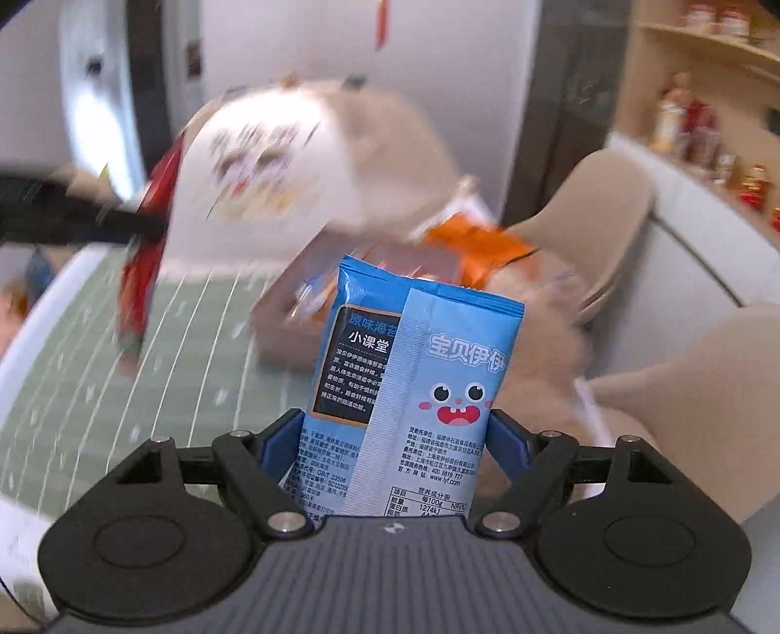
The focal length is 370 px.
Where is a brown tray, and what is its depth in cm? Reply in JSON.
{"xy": [285, 342], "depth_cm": 36.9}
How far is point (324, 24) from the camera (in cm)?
136.6
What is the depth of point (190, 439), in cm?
31.6
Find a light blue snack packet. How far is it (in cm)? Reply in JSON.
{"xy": [415, 355], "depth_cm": 11.9}
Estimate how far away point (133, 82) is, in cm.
210.6
